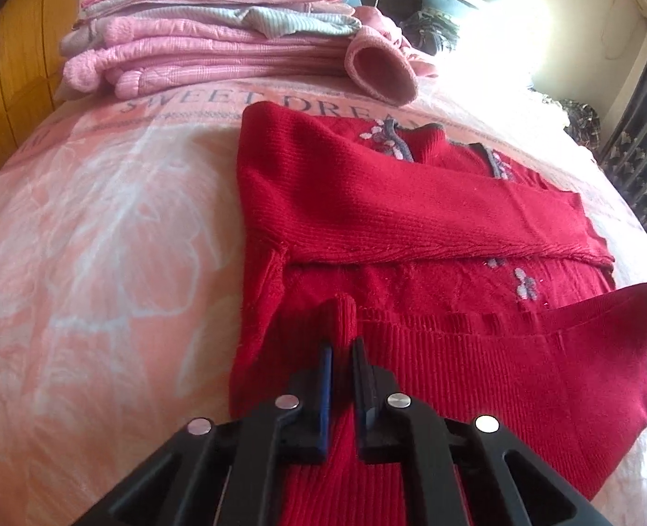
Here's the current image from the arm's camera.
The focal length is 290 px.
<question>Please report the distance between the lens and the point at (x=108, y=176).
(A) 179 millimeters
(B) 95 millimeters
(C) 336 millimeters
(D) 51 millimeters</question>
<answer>(A) 179 millimeters</answer>
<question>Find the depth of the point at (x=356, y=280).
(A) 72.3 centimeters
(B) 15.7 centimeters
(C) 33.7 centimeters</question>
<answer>(B) 15.7 centimeters</answer>
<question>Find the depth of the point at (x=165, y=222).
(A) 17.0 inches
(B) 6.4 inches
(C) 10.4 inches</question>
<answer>(B) 6.4 inches</answer>
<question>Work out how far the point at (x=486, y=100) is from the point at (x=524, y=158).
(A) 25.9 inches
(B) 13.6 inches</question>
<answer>(B) 13.6 inches</answer>
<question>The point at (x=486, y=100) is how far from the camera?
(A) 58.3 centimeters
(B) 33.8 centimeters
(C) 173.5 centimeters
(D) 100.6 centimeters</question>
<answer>(A) 58.3 centimeters</answer>
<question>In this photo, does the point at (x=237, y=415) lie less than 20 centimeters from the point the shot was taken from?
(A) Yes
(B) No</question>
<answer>(A) Yes</answer>
